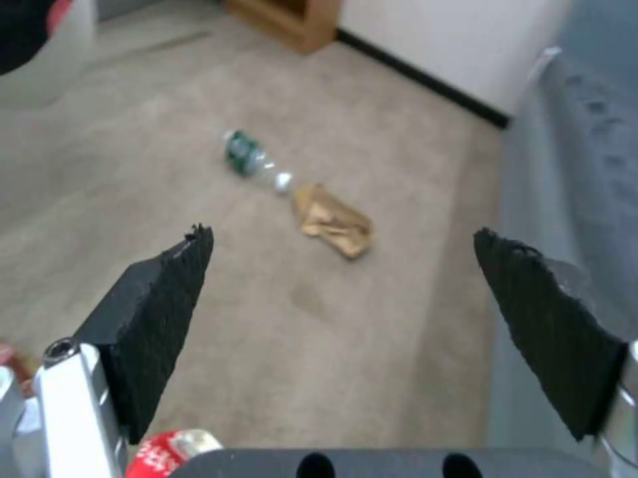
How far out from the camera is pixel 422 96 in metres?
1.353

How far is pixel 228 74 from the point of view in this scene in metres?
1.027

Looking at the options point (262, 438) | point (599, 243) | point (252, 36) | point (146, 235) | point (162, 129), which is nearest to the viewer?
point (599, 243)

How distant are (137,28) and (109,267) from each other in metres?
0.817

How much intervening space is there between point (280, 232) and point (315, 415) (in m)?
0.295

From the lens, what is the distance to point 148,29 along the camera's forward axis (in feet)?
3.523

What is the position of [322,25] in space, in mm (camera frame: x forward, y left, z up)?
(1351, -11, 672)

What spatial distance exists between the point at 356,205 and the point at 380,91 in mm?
621

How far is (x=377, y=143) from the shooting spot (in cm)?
100.8

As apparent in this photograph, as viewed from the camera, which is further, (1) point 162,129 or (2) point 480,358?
(1) point 162,129

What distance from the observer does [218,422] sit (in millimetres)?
426

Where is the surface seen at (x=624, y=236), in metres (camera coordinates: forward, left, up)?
(0.333, -0.313, 0.003)

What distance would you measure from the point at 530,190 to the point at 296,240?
47.5 centimetres

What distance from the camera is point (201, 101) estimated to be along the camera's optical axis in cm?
89.3

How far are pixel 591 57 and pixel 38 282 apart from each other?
4.828 feet

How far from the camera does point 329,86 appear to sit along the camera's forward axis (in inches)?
46.05

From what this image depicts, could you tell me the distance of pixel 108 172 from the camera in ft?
2.108

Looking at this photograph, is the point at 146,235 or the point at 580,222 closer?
the point at 580,222

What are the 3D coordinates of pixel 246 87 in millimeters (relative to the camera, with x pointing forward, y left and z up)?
(1003, 226, 353)

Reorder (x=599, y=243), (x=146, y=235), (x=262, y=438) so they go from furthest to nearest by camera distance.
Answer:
(x=146, y=235) > (x=262, y=438) > (x=599, y=243)

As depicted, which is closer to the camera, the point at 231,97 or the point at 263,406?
the point at 263,406

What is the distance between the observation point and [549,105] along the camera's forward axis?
2.435 feet

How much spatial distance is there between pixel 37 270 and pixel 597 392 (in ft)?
2.092
